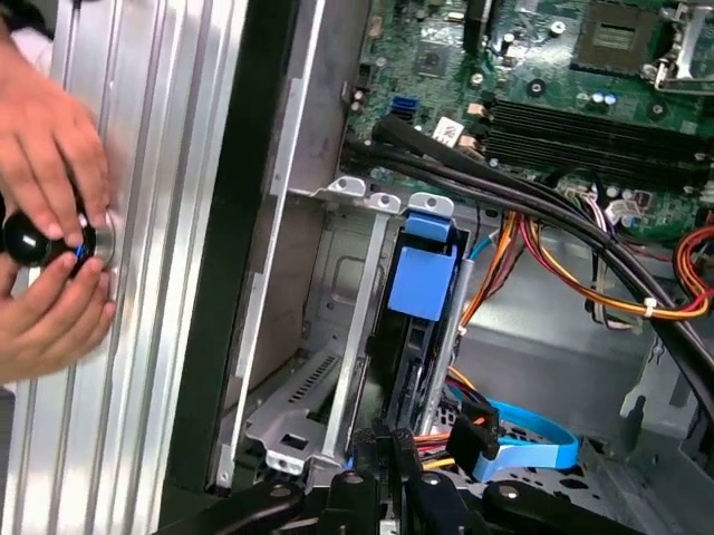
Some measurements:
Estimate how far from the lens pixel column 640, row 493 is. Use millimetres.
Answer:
Around 265 mm.
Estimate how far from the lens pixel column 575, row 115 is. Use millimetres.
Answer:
Around 280 mm.
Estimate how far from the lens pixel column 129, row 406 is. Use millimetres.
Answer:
Around 388 mm.
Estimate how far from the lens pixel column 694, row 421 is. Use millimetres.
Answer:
Around 256 mm.
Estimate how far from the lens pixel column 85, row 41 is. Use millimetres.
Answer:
Around 367 mm.
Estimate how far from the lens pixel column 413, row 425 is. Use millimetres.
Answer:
Around 191 mm.
